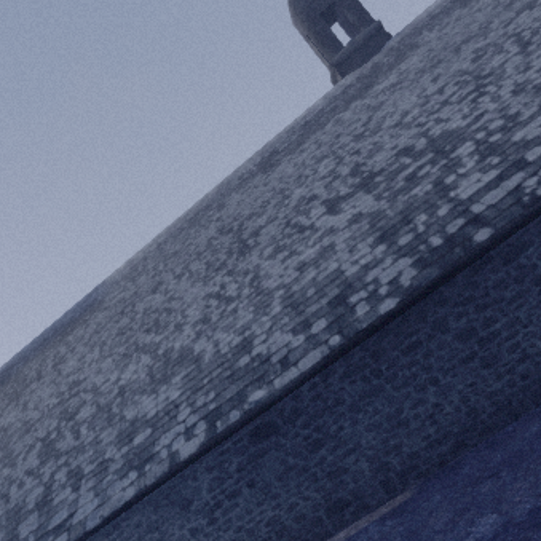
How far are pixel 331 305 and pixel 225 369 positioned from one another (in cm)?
267

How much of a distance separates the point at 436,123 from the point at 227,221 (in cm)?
620

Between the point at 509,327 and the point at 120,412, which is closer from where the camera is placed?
the point at 509,327

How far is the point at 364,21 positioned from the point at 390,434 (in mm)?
12733

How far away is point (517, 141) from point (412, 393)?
5.25 metres

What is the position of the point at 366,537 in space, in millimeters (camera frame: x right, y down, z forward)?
(1649, 4635, 8418)

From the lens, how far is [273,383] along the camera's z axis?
975 centimetres

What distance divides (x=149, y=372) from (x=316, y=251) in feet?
16.7

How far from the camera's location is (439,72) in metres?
13.9

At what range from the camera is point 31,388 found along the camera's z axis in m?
15.5

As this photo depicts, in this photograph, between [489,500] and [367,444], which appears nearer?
[489,500]

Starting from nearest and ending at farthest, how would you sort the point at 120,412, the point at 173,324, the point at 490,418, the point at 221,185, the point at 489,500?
the point at 489,500 < the point at 490,418 < the point at 120,412 < the point at 173,324 < the point at 221,185

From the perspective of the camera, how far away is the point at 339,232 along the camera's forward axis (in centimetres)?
1166

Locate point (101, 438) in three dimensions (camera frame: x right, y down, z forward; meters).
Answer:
(-4.11, 4.09, 11.84)

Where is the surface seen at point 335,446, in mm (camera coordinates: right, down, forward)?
(1238, 3389, 9483)

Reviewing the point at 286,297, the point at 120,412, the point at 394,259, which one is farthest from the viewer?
the point at 120,412

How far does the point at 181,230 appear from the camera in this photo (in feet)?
55.1

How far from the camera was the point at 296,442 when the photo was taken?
962 centimetres

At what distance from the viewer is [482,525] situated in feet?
21.3

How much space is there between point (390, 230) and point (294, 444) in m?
4.74

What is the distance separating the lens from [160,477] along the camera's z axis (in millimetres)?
9863

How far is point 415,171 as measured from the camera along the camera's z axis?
37.9 ft
